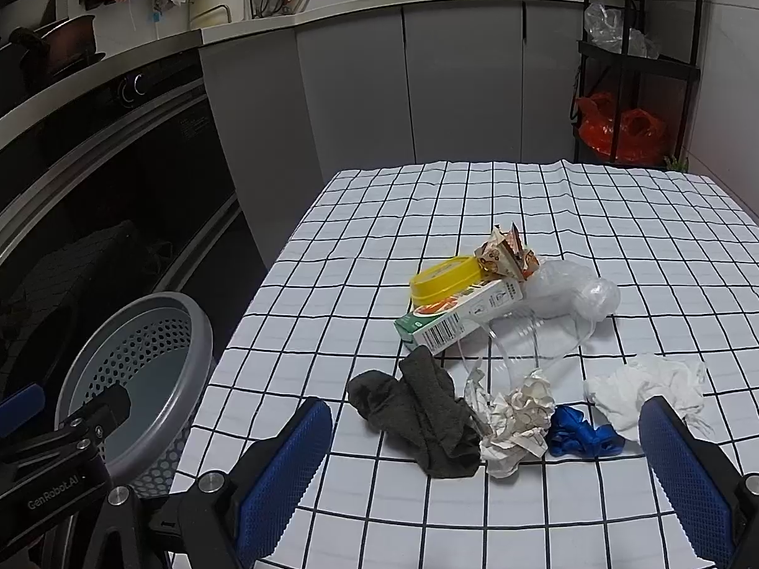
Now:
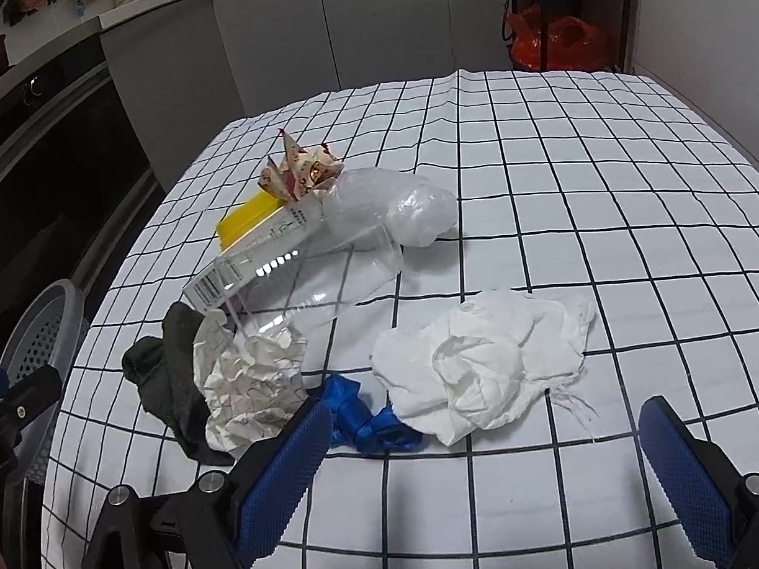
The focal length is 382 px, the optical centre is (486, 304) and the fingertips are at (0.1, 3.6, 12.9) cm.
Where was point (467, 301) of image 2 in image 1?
[629, 361]
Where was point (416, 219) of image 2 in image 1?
[602, 304]
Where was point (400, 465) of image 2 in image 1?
[606, 464]
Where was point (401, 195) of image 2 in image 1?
[590, 285]
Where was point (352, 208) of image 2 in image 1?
[558, 290]
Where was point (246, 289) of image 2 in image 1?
[463, 339]
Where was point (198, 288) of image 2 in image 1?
[426, 336]
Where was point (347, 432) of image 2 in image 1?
[584, 443]
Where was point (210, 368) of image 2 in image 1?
[485, 399]
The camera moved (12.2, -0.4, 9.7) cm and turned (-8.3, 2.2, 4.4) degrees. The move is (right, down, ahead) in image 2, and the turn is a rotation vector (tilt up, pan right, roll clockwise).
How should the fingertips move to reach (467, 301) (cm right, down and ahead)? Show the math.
Match in image 1: (629, 361)
Lens distortion: too large to triangulate
Estimated depth ≈ 20.9 cm
Right of the camera = (x - centre x) * depth / focal length = (467 - 486) * 20.9 / 382 = -1.0 cm
Down from the camera = (y - centre y) * depth / focal length = (301 - 304) * 20.9 / 382 = -0.2 cm
From the fingertips = (right, down, depth) - fingertips = (-1.0, -0.2, 20.9) - (0.1, 3.6, 12.9) = (-1.1, -3.8, 8.0) cm
Between the fingers? no
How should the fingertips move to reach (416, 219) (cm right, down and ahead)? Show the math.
Match in image 1: (602, 304)
Lens distortion: small
Without the rotation = (602, 304) rotated by (8.3, -2.2, -4.4) degrees = (585, 240)
Shift in x = 585 - 416 = 169 px
Pixels from centre = 585 - 486 = 99 px
Depth = (focal length * move right - pixels from centre * move ahead) / shift = (382 * 12.2 - 99 * 9.7) / 169 = (4660.4 - 960.3) / 169 = 3700.1 / 169 = 21.9 cm
Right of the camera ≈ -4.1 cm
Down from the camera ≈ -5.0 cm
From the fingertips = (right, down, depth) - fingertips = (-4.1, -5.0, 21.9) - (0.1, 3.6, 12.9) = (-4.2, -8.6, 9.0) cm
Between the fingers? no
